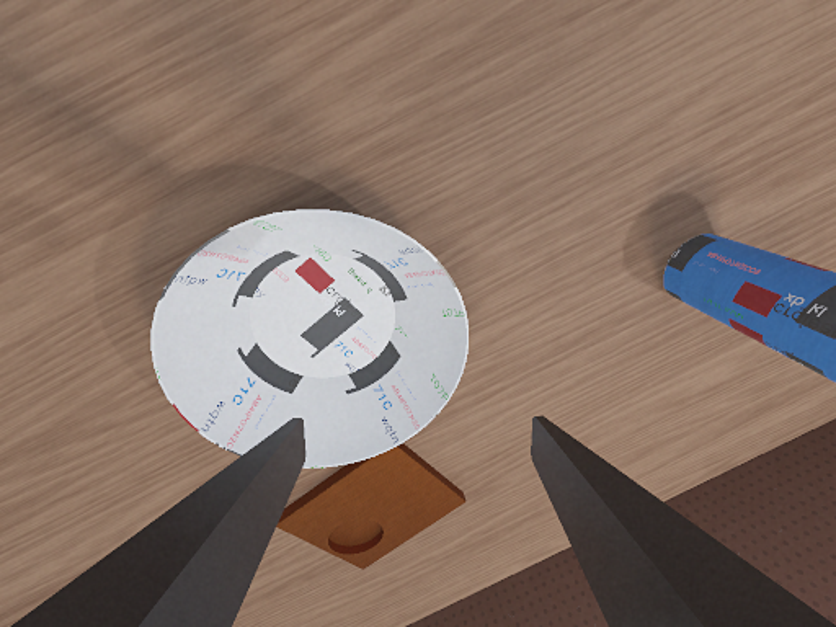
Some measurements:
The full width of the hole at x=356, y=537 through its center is 5.2 cm.
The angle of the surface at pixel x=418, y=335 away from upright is 38 deg.
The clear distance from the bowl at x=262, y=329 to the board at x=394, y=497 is 5.4 cm.
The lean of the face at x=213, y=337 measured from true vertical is 38 deg.
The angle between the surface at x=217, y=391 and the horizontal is 53 deg.
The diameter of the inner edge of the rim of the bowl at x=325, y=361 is 16.4 cm.
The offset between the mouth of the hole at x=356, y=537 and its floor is 0.8 cm.
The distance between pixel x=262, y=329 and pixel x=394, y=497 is 19.8 cm.
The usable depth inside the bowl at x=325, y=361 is 4.7 cm.
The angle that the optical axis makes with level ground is 60 deg.
